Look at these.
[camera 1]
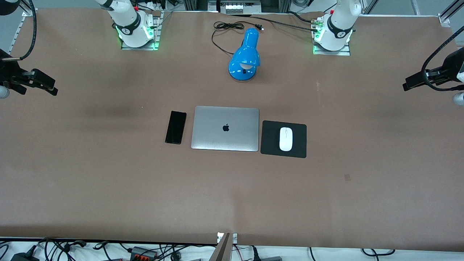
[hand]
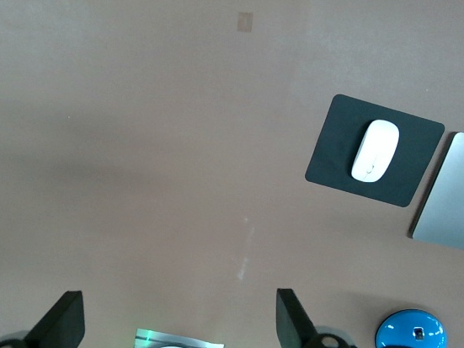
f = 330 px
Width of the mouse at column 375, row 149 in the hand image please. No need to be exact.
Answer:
Width-wise, the mouse at column 375, row 149 in the hand image comes in at 6cm.
